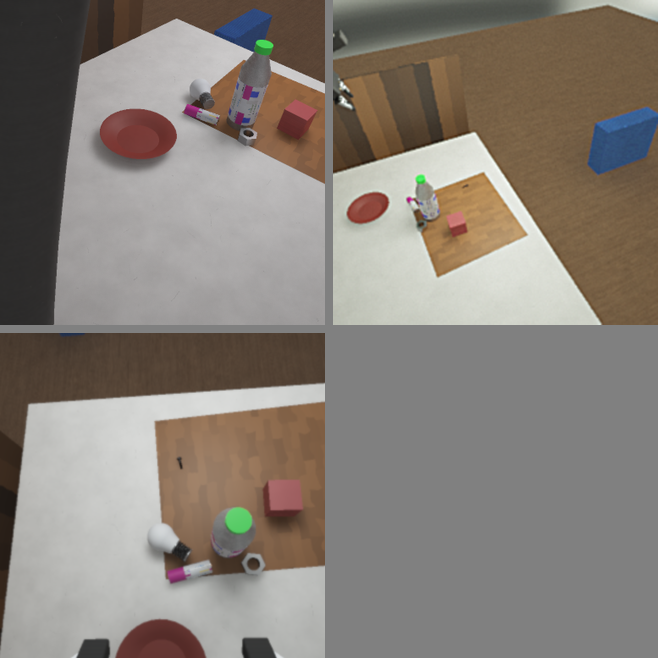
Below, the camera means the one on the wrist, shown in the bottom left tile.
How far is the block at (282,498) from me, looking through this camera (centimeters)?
50.7 cm
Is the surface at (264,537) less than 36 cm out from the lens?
no
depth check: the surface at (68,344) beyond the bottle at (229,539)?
yes
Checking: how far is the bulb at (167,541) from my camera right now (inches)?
20.4 in
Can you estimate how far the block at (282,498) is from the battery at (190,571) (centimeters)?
18.5 cm
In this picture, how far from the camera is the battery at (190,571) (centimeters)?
52.0 cm
